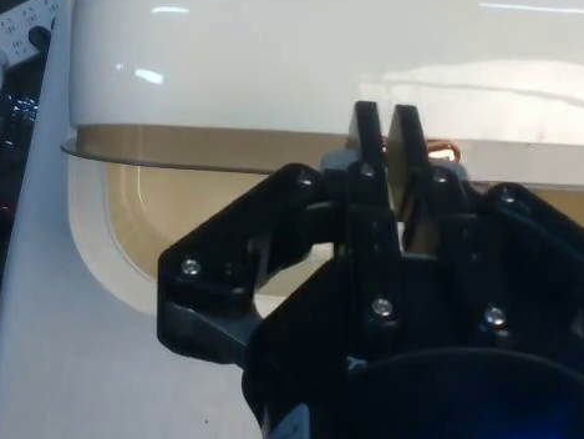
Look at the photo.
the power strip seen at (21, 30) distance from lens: 1350 mm
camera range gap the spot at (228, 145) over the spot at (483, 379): 212 mm
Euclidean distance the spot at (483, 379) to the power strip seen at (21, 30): 1379 mm
